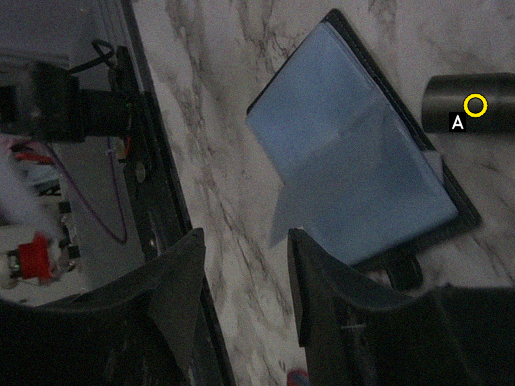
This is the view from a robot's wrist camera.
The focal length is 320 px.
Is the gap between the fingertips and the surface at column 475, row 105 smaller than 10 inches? Yes
